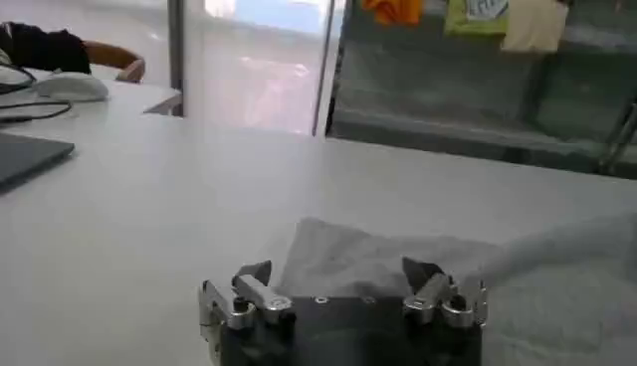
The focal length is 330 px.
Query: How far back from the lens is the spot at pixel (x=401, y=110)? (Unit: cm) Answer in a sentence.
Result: The spot at pixel (x=401, y=110) has a depth from the camera of 121.3 centimeters.
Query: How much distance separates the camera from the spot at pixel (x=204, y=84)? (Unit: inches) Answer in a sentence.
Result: Relative to the camera, the spot at pixel (x=204, y=84) sits at a depth of 64.4 inches.
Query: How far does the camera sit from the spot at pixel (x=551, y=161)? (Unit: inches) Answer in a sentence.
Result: From the viewpoint of this photo, the spot at pixel (x=551, y=161) is 51.7 inches away.
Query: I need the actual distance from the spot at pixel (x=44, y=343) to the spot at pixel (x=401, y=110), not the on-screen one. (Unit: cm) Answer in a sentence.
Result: The spot at pixel (x=401, y=110) lies at a distance from the spot at pixel (x=44, y=343) of about 119.1 centimeters.
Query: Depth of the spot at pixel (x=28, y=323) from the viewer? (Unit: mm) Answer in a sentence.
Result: The range from the camera to the spot at pixel (x=28, y=323) is 178 millimeters.
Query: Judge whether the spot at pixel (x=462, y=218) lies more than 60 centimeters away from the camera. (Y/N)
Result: N
